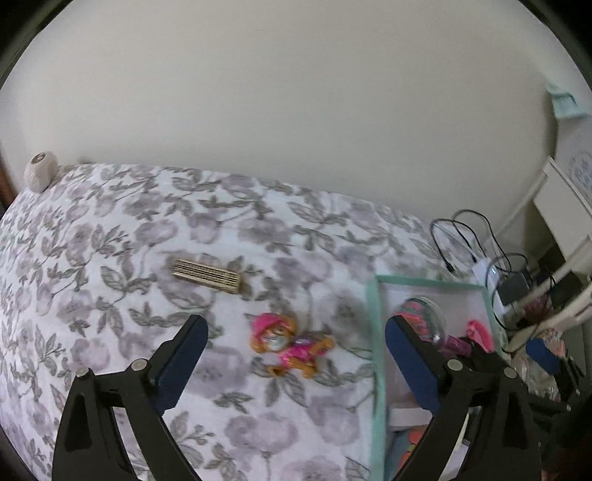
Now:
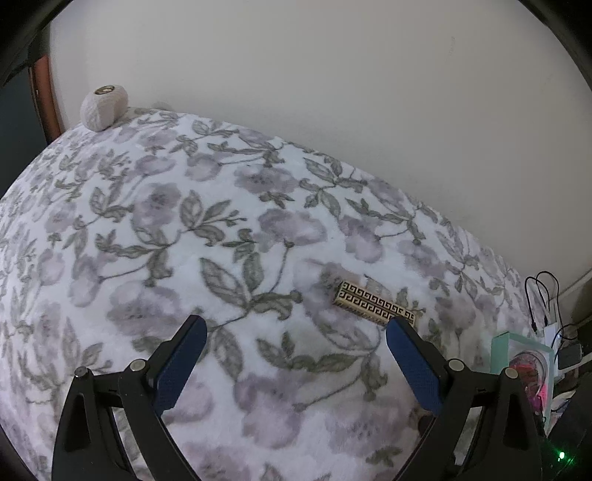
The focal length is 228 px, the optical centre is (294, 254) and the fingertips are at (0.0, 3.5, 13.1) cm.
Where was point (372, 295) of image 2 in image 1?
[204, 267]
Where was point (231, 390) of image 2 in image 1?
[117, 344]
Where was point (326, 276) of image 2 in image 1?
[171, 260]
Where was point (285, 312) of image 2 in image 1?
[145, 289]
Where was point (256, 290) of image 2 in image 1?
[130, 278]
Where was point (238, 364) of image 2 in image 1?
[121, 327]
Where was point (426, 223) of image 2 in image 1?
[278, 198]
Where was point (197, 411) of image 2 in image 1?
[101, 363]
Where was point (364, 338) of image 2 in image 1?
[199, 299]
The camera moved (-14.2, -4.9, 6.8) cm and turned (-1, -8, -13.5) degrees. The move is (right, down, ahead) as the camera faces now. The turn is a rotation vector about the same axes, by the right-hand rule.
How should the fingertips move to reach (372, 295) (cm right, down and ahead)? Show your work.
Same point in image 1: (204, 267)
Lens distortion: too large to triangulate
Estimated depth ≈ 18.9 cm
Right of the camera ≈ 6.8 cm
Down from the camera ≈ 3.7 cm
From the fingertips = (right, down, depth) − fingertips = (6.8, 3.7, 18.9) − (0.0, 3.5, 13.1) = (6.8, 0.2, 5.8) cm
Is that point where the fingertips would close? no
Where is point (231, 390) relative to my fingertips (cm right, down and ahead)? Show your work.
Same point in image 1: (117, 344)
Lens distortion: large, but it has little effect on this depth
Corrected for the turn = (117, 344) rotated by (1, 8, 13.5) degrees = (150, 295)
Disparity in y = 295 − 390 = -95 px
Pixels from centre = 295 − 254 = 41 px
Depth = (focal length × move down − pixels from centre × move ahead) ÷ disparity = (228 × (-4.9) − 41 × 6.8) ÷ (-95) = (-1117.2 − 278.8) ÷ (-95) = -1396 ÷ (-95) = 14.7 cm
Right of the camera ≈ -4.8 cm
Down from the camera ≈ 10.4 cm
From the fingertips = (right, down, depth) − fingertips = (-4.8, 10.4, 14.7) − (0.0, 3.5, 13.1) = (-4.8, 6.9, 1.6) cm
Is that point where the fingertips would close? no
